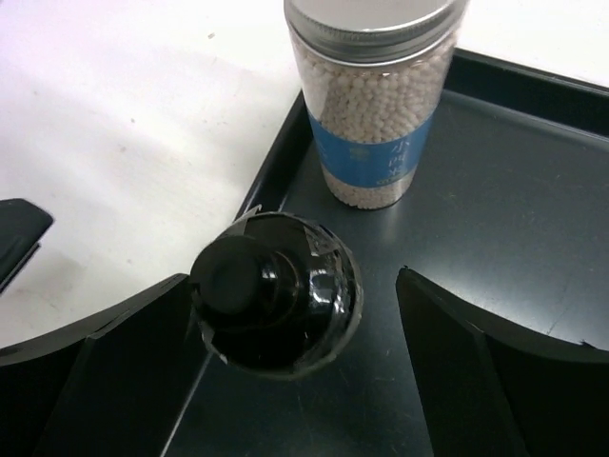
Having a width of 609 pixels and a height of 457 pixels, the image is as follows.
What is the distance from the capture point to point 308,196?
250mm

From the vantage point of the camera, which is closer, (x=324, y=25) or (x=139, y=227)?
(x=324, y=25)

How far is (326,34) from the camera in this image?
0.358ft

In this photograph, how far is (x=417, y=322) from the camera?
0.123 meters

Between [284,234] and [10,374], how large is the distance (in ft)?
0.261

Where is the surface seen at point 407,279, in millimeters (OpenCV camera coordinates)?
(36, 17, 134)

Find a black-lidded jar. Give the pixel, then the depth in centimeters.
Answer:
(274, 303), 9.9 centimeters

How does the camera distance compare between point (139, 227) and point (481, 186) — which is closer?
point (481, 186)

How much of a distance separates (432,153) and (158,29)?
24.4cm

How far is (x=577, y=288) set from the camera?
21.2 cm

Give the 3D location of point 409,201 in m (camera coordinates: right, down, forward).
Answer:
(0.066, -0.020, 0.240)

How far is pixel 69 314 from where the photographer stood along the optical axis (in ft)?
0.831

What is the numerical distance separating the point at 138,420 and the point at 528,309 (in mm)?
207

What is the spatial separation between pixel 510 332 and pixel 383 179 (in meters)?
0.121

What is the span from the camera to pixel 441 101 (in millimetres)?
254

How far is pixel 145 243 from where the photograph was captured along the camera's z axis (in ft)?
0.849

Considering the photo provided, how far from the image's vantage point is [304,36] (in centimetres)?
11.6

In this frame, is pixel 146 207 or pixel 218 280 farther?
pixel 146 207
